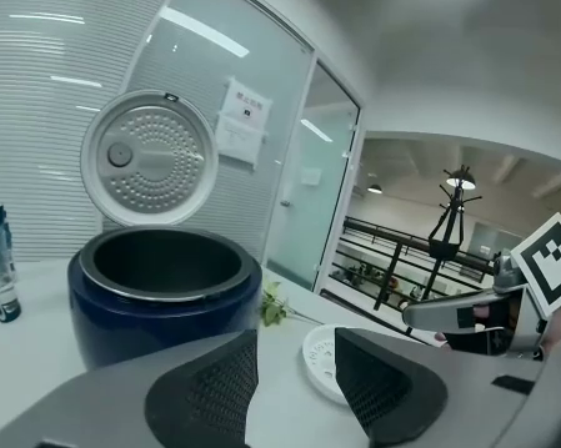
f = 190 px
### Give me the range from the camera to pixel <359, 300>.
~2.12 m

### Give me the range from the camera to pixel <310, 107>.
~1.64 m

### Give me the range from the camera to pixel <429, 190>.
~3.85 m

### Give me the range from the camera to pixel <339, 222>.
~2.09 m

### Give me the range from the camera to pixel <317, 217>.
~2.24 m

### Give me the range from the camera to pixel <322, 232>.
~2.18 m

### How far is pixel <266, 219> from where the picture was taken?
~1.47 m

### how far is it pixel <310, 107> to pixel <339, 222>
~1.24 m

